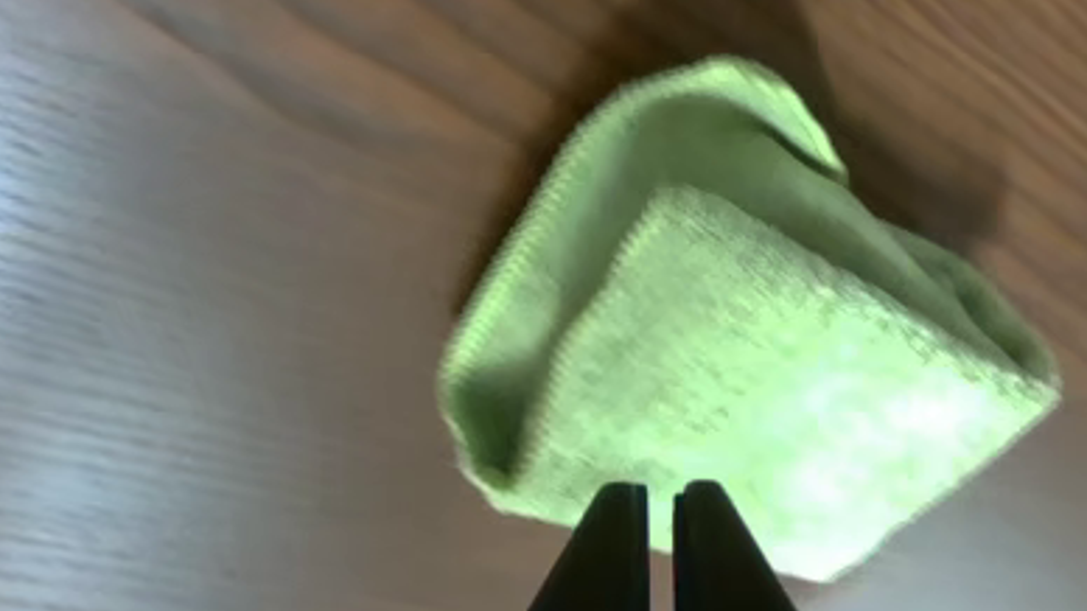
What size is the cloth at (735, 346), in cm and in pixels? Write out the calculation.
Actual span ~ 11.1 cm
Edge pixels: (563, 522), (867, 212)
Apparent span = sqrt((867 - 563)**2 + (522 - 212)**2) = 434 px
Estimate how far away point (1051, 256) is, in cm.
31.6
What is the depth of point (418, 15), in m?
0.200
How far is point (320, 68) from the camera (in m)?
0.197
